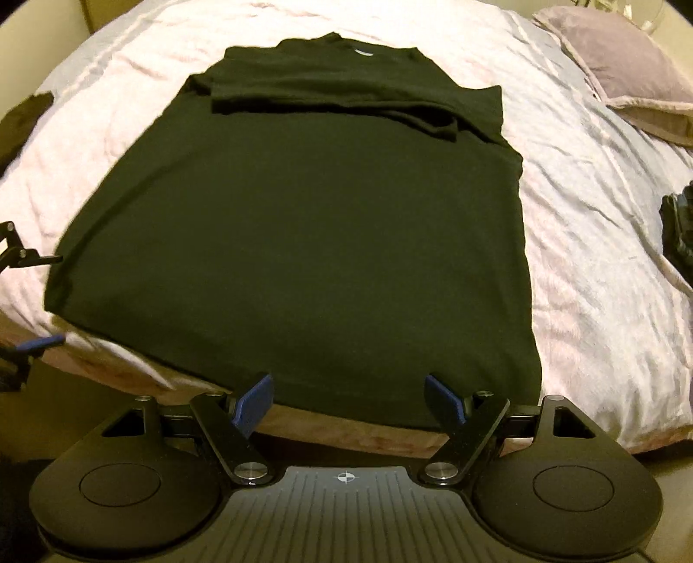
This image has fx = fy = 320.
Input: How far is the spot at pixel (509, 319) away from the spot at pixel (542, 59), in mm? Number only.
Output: 806
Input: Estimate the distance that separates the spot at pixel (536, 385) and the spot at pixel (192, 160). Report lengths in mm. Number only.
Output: 409
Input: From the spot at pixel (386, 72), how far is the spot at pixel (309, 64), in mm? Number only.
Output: 118
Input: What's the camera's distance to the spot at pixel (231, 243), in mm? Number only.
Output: 265
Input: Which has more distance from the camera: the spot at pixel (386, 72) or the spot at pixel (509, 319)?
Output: spot at pixel (386, 72)
